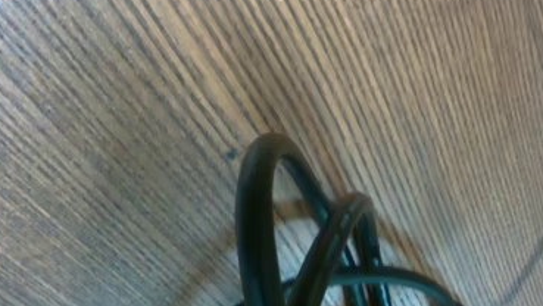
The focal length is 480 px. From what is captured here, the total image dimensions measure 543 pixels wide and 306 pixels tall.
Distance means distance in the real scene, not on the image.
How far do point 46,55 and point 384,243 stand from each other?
0.116m

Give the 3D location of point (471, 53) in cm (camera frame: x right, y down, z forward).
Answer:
(6.0, -3.0, 14.3)

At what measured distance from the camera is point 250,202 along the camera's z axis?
0.082m

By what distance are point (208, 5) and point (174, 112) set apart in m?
0.027

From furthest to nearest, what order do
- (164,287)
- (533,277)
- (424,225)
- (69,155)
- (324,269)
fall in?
(533,277) > (424,225) > (164,287) > (69,155) > (324,269)

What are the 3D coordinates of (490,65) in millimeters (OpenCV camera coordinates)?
(68, -27, 147)

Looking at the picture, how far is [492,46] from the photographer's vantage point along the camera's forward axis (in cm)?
14.4

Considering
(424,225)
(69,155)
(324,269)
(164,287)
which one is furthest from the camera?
(424,225)

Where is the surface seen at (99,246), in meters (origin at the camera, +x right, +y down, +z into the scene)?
(-0.046, 0.025, 0.129)

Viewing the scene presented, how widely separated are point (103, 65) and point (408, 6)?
0.081m

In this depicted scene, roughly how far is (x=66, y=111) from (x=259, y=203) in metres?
0.059

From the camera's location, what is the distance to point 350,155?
0.469 ft

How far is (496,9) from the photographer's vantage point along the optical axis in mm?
140

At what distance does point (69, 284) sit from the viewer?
5.13 inches

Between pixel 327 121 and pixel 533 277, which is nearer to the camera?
pixel 327 121

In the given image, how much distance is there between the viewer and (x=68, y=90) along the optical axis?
11.2cm

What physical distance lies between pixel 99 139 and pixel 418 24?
3.58 inches

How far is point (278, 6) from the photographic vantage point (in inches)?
4.73

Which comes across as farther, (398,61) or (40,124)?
(398,61)

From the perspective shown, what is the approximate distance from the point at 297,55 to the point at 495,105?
0.072 meters

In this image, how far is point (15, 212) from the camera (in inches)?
4.67

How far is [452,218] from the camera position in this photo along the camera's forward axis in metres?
0.166

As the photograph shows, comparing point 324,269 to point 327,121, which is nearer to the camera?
point 324,269
